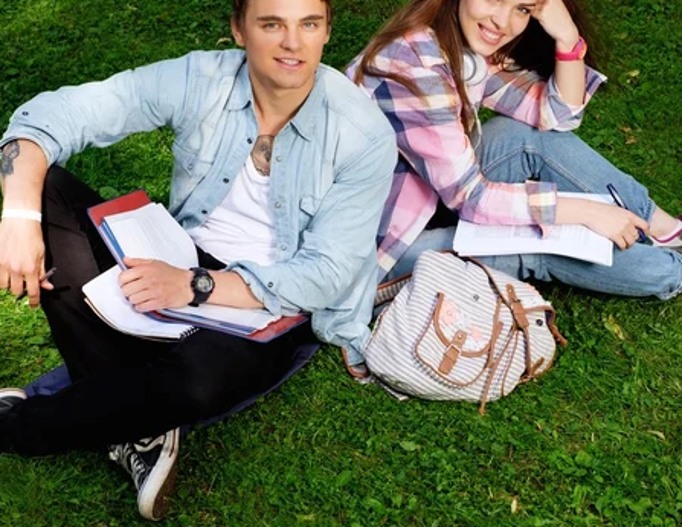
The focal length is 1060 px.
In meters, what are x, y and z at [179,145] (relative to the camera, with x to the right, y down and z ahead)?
(-0.59, -0.43, 3.89)

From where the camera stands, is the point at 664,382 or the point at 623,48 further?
the point at 623,48

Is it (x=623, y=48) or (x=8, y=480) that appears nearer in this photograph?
(x=8, y=480)

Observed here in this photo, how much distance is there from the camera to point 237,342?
368 centimetres

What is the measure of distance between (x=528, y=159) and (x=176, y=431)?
191 centimetres

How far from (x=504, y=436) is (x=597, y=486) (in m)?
0.39

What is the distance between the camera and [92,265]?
3.70 metres

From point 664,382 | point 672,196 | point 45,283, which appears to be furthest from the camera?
point 672,196

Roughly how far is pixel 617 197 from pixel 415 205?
0.88m

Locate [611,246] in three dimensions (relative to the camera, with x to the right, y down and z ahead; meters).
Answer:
(1.10, -0.07, 4.35)

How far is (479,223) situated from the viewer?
173 inches

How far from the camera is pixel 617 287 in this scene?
4.54m

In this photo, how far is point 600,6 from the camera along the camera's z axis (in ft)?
21.0

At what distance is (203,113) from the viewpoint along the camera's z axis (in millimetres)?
3786

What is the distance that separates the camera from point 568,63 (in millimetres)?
4468

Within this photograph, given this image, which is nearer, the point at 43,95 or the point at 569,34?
the point at 43,95

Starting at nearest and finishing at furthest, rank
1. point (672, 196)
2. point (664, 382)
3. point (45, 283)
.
point (45, 283), point (664, 382), point (672, 196)

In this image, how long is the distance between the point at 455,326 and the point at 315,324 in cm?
54

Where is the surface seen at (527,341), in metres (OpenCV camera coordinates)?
(0.73, 0.30, 4.18)

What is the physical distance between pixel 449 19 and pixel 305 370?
152 cm

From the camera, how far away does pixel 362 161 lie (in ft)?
12.4

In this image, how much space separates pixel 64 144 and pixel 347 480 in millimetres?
1574

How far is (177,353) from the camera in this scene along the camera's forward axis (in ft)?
11.7
